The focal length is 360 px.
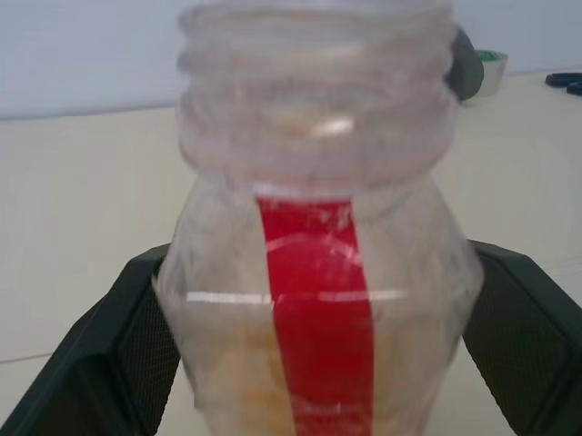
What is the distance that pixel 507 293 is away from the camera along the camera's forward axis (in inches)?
2.76

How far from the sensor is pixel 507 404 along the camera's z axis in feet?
0.23

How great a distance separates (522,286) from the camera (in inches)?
2.66

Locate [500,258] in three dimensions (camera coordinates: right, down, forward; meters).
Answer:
(0.044, 0.008, 0.075)

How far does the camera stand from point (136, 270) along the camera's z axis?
7.3 centimetres

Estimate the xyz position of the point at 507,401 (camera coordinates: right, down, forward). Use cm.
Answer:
(4.3, 3.6, 7.0)

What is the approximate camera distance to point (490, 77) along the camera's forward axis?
0.45 meters

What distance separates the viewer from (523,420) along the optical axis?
6.7 cm

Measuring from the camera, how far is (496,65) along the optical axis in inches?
17.26

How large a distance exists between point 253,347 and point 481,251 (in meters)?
0.05

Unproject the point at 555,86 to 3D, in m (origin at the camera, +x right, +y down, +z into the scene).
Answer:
(0.388, -0.200, 0.515)

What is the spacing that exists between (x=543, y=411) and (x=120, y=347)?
0.244 ft

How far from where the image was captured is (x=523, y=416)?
6.6cm

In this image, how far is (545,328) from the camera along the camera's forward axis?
0.06 meters
